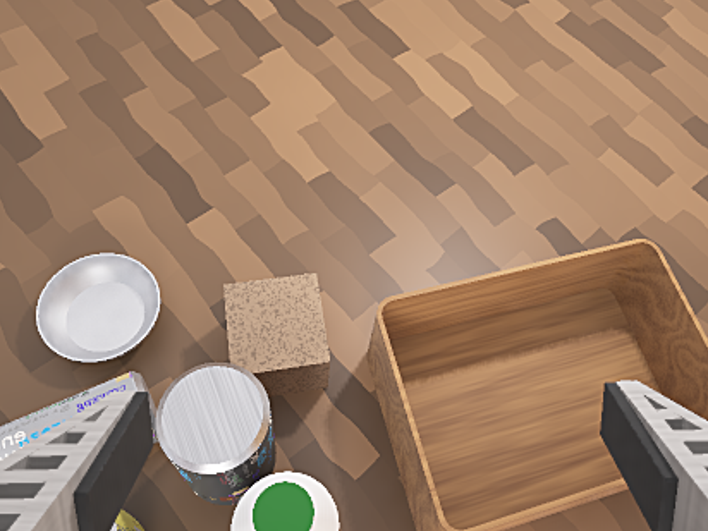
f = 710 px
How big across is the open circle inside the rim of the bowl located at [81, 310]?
~87 mm.
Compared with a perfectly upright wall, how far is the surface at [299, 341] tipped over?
~90°.
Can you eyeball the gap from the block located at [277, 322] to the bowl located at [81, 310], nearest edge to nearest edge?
~51 mm.
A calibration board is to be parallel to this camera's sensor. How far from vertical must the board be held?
~63°.
